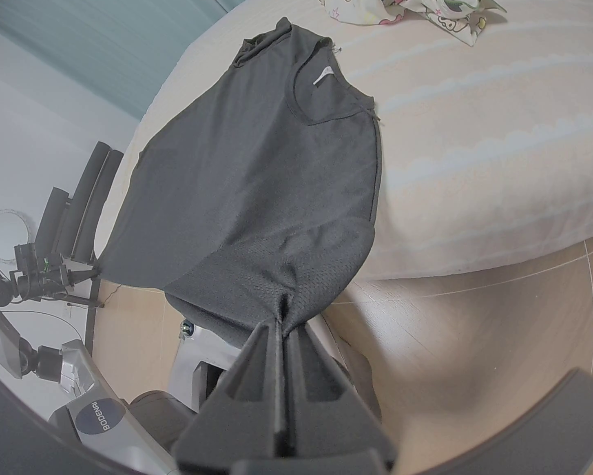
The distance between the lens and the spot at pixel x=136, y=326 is 106.5 cm.
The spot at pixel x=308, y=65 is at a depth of 24.3 cm.
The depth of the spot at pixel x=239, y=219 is 20.3 cm.
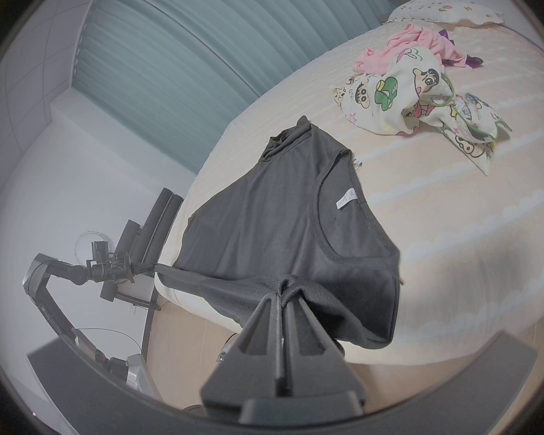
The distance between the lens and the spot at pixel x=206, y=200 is 59.1 cm.
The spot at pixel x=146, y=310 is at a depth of 159.2 cm.
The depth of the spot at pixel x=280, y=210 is 27.5 cm.
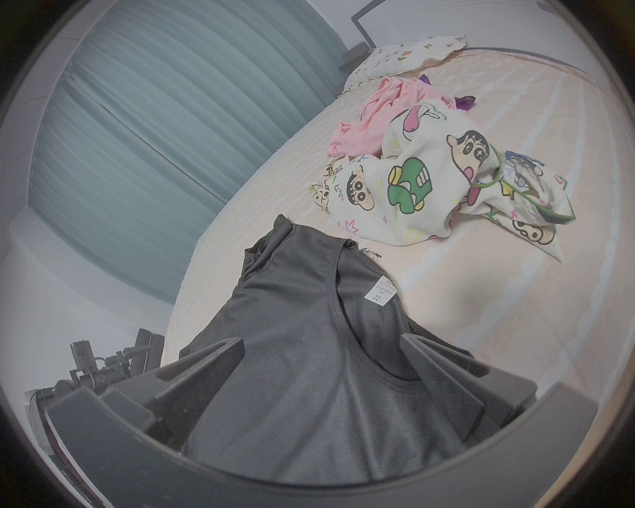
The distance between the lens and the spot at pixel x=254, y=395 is 18.0 cm.
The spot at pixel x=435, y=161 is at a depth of 10.4 cm.
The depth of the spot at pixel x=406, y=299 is 14.8 cm.
